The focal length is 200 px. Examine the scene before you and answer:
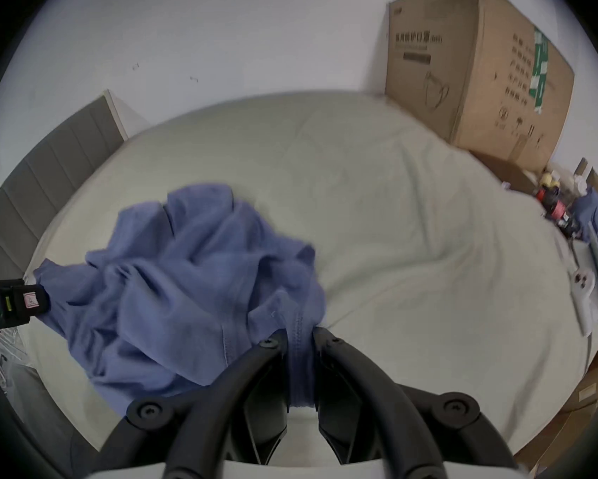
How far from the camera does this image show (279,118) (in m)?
0.491

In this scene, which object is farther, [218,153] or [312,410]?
[218,153]

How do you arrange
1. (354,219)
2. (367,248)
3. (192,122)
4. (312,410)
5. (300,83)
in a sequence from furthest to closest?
(300,83) → (192,122) → (354,219) → (367,248) → (312,410)

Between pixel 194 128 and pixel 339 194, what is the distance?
58.2 centimetres

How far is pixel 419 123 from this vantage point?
0.475m

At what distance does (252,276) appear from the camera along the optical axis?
17.7cm

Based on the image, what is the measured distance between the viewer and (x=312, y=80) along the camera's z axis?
0.745 m

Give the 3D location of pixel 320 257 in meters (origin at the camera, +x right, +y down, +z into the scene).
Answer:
(0.022, 0.019, 0.204)

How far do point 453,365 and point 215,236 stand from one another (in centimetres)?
27.5

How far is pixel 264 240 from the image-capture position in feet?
0.696

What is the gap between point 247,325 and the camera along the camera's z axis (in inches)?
6.24

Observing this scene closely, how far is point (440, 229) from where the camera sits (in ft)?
0.704

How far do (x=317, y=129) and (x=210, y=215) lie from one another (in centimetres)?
32.6

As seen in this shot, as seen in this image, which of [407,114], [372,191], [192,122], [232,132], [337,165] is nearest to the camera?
[372,191]

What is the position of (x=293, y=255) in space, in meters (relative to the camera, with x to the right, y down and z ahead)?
(-0.005, 0.016, 0.192)

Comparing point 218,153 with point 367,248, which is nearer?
point 367,248

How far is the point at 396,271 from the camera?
18.7cm

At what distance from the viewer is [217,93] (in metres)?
0.778

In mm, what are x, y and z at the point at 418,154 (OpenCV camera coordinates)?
(237, -171, 333)

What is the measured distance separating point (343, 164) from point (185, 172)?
0.992 feet

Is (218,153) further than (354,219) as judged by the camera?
Yes

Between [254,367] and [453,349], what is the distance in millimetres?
180

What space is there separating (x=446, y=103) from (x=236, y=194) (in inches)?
22.36
